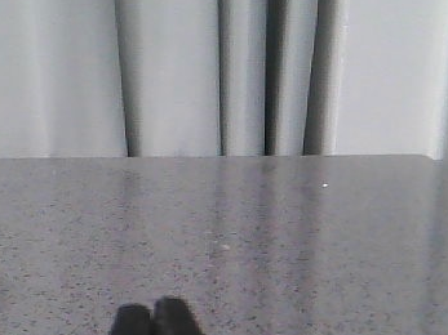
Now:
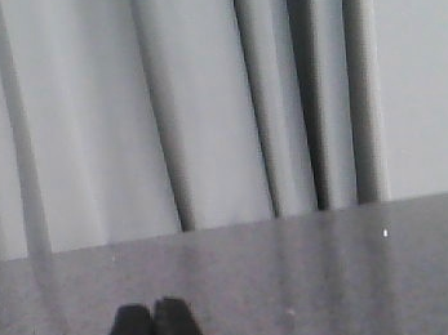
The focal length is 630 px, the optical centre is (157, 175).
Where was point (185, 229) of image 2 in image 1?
[130, 153]
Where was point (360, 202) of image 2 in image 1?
[305, 152]
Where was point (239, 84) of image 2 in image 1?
[208, 14]
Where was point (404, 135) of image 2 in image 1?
[359, 93]
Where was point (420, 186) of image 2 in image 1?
[364, 145]
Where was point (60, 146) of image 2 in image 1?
[13, 47]
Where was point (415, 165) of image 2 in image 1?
[363, 124]
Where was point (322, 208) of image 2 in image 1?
[267, 150]
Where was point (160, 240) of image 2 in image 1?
[104, 161]
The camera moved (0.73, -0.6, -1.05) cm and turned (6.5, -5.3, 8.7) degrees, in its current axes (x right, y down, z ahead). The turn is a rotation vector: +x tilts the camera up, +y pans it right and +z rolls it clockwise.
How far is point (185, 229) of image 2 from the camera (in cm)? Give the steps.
In image 1: (130, 153)
Lens distortion: small
Corrected for the turn = (130, 153) rotated by (-6.5, 5.3, -8.7) degrees = (191, 224)
Shift in x = 191 - 185 = 6 px, too small to triangulate
Estimated depth ≈ 77.3 cm
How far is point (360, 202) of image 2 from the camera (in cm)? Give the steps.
In image 1: (305, 152)
Lens distortion: small
Corrected for the turn = (305, 152) rotated by (-6.5, 5.3, -8.7) degrees = (368, 196)
Shift in x = 368 - 360 = 8 px, too small to triangulate
Estimated depth ≈ 76.7 cm
